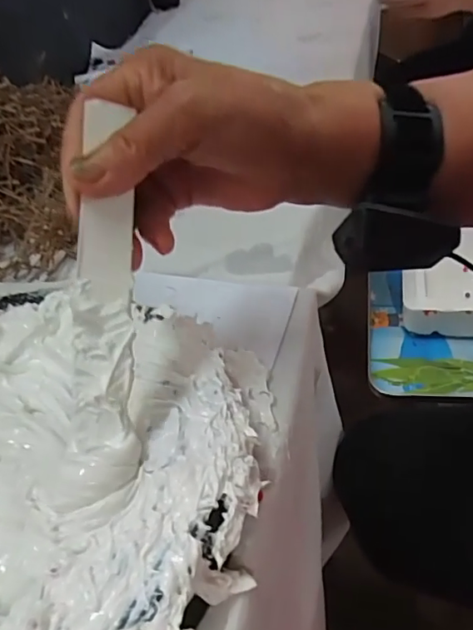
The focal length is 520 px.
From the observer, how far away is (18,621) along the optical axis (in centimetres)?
20.0

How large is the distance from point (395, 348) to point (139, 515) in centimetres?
48.1

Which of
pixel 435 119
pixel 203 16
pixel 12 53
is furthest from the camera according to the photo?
pixel 203 16

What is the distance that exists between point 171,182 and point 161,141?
0.054 meters

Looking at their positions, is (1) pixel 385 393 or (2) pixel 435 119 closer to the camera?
(2) pixel 435 119

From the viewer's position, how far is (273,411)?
12.15 inches

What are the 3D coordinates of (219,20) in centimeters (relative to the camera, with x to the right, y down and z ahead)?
(-2.5, -58.6, 113.9)

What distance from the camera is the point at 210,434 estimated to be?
0.258m

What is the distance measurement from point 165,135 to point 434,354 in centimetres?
48.8

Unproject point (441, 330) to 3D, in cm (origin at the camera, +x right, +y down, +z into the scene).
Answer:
(25.9, 2.2, 62.5)

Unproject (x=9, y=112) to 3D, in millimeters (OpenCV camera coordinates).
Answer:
(-227, -201, 590)

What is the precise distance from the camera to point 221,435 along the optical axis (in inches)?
10.13

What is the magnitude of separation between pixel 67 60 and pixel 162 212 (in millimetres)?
850

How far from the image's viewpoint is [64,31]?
0.978 meters

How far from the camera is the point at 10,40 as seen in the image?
0.970 meters

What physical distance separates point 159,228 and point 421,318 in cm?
42.9

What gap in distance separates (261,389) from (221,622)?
5.40 inches

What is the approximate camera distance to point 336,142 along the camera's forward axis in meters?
0.263

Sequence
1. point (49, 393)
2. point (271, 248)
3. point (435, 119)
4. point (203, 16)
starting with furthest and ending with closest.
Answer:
point (203, 16) → point (271, 248) → point (49, 393) → point (435, 119)

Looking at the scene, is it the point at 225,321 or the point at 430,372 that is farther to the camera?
the point at 430,372

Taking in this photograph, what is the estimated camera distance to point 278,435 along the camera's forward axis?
29.6 centimetres

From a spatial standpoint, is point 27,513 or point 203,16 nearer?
point 27,513

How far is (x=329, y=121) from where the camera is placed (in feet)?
0.848
